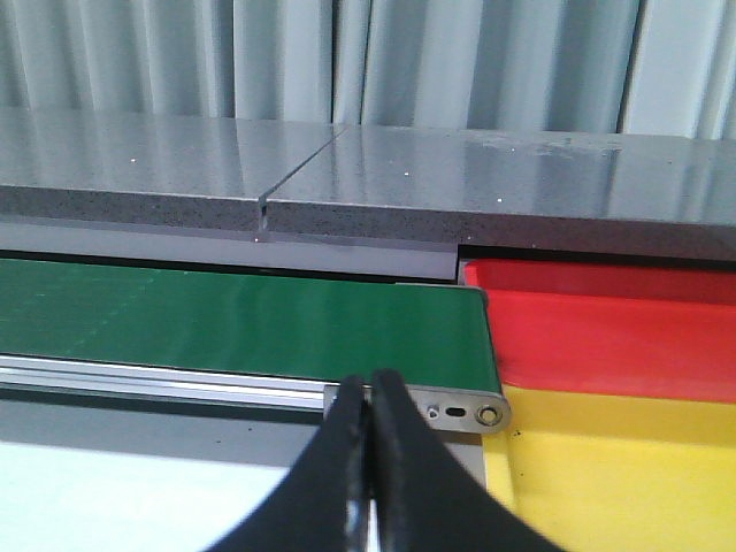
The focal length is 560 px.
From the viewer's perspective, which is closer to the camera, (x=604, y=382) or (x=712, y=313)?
(x=604, y=382)

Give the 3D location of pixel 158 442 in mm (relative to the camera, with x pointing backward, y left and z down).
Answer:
(-400, 145, 126)

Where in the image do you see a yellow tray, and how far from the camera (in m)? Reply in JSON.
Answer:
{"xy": [622, 472], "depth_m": 0.375}

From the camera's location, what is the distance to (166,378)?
1.182 feet

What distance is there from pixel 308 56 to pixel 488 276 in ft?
2.488

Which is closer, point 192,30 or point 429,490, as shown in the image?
point 429,490

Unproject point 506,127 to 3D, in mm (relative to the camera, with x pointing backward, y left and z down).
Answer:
(-1254, -314, -299)

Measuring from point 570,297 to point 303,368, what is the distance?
0.374 m

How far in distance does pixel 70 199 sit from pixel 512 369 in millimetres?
522

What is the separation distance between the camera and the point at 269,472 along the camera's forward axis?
0.374 m

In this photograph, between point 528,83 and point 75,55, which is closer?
point 528,83

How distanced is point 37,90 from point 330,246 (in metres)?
1.030

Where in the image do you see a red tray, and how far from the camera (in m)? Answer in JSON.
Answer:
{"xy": [610, 332], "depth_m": 0.551}

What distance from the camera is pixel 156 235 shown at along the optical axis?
671 millimetres

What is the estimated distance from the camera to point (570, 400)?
0.408m

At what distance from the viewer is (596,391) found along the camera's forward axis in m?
0.408

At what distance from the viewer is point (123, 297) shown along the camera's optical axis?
0.454 metres

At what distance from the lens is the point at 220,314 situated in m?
0.430

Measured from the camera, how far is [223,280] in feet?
1.601
